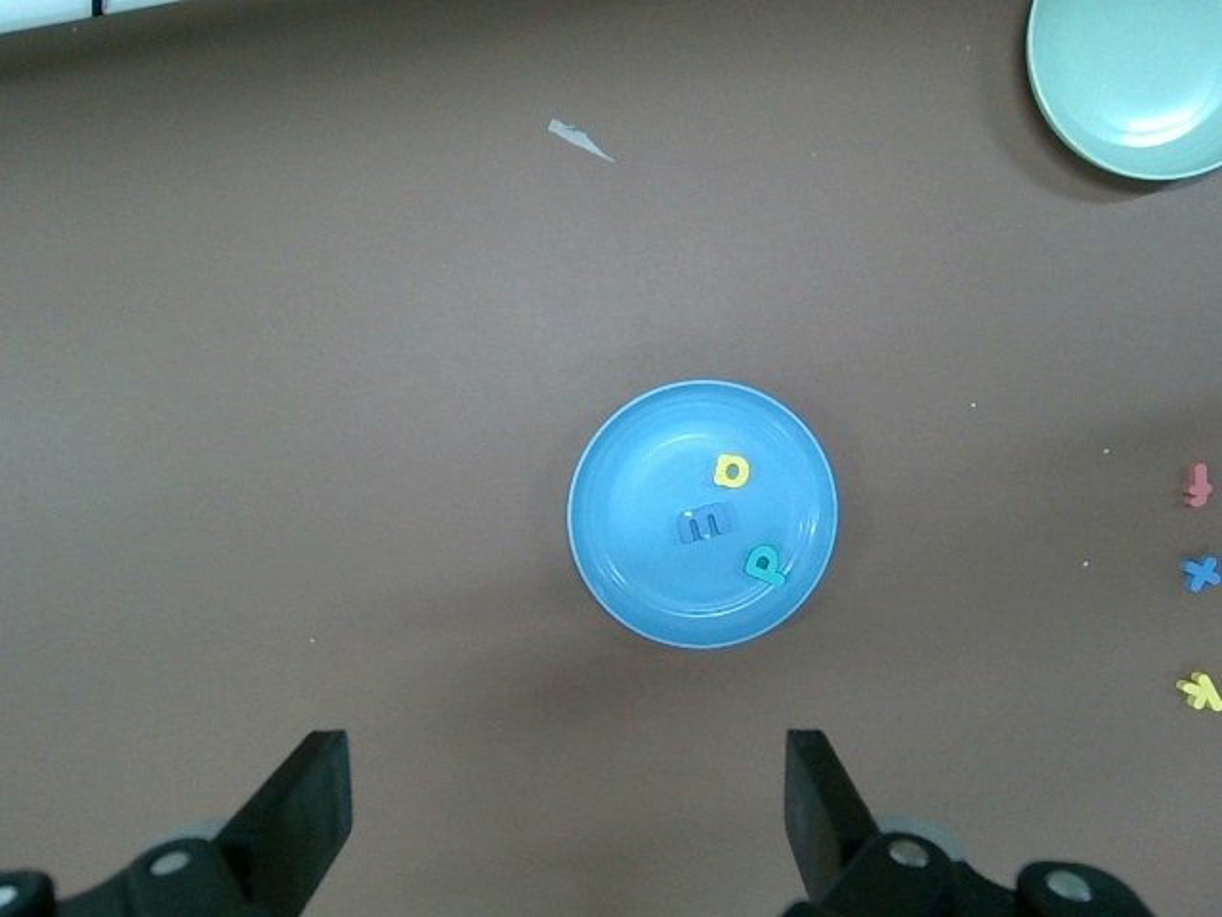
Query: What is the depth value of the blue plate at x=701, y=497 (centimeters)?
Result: 55.5cm
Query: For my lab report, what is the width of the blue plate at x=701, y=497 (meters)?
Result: 0.196m
